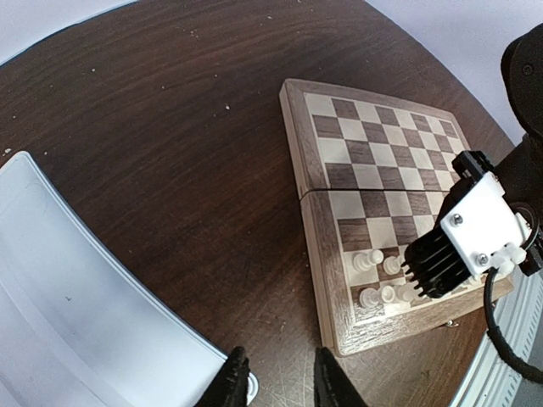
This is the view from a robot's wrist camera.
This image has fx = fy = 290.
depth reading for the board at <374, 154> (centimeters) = 28.9
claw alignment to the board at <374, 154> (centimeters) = 9.8 to the right, then 2.3 up
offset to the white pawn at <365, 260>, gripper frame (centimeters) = 7.1 to the right, then 4.9 down, then 13.6 forward
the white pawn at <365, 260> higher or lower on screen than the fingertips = higher
